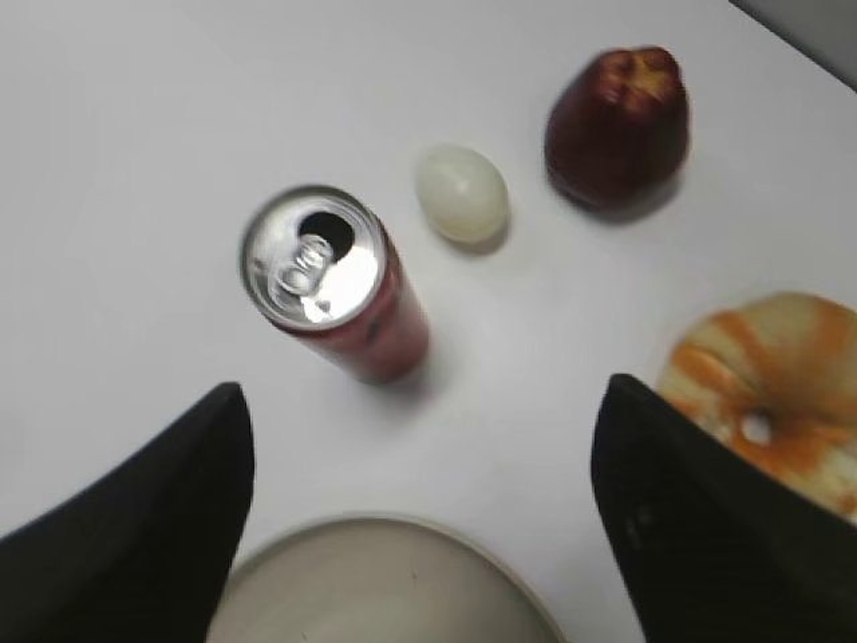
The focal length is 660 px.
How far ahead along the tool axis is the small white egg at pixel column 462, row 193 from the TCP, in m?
Approx. 0.210 meters
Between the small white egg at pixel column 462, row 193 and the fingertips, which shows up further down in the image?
The fingertips
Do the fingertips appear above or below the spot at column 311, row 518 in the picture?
Above
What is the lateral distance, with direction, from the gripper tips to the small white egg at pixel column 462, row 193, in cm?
Right 2.2 centimeters
